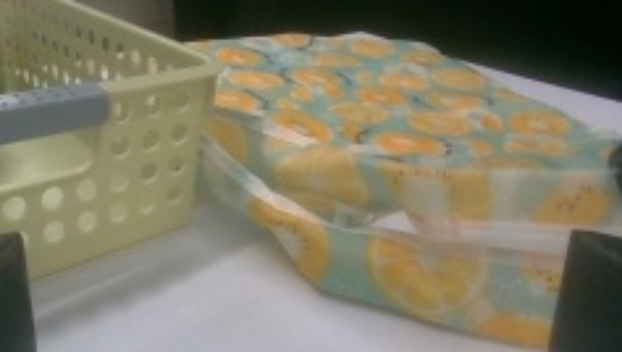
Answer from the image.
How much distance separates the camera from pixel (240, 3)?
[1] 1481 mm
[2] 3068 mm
[1] 1481 mm
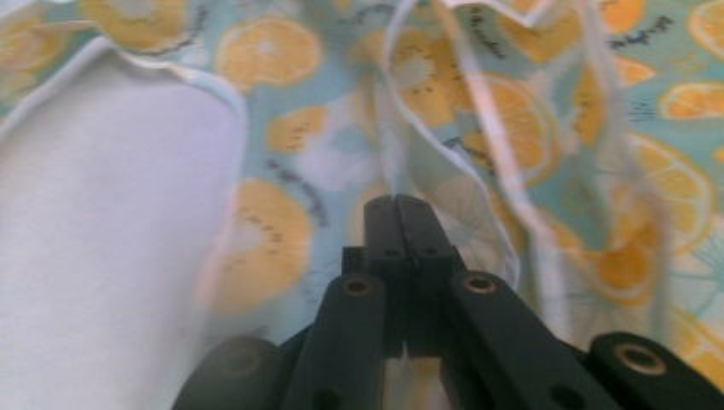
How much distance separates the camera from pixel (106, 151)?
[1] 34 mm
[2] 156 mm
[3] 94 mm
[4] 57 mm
[2] 156 mm
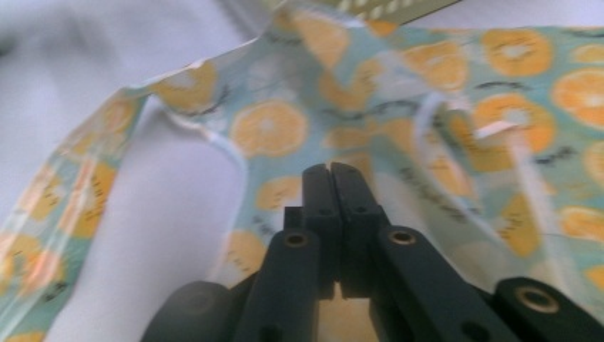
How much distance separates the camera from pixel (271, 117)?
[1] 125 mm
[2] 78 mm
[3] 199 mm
[3] 199 mm
